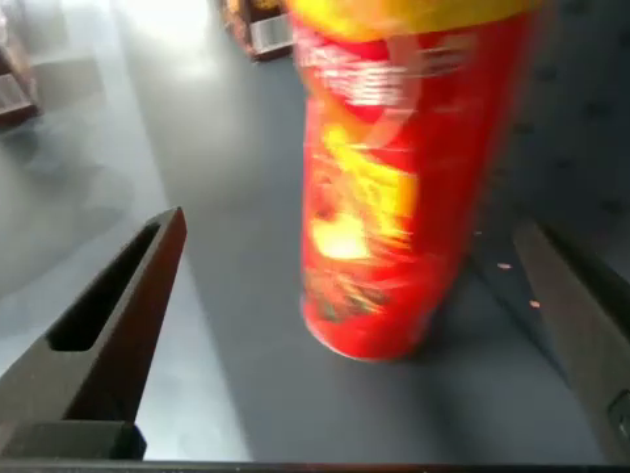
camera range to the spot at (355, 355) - 8.4 inches
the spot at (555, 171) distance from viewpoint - 6.9 inches
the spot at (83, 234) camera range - 11.2 inches
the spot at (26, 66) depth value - 14.5 inches
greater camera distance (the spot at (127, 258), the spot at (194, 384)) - The spot at (194, 384)
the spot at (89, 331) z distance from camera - 3.3 inches
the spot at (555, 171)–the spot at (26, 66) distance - 16.2 inches
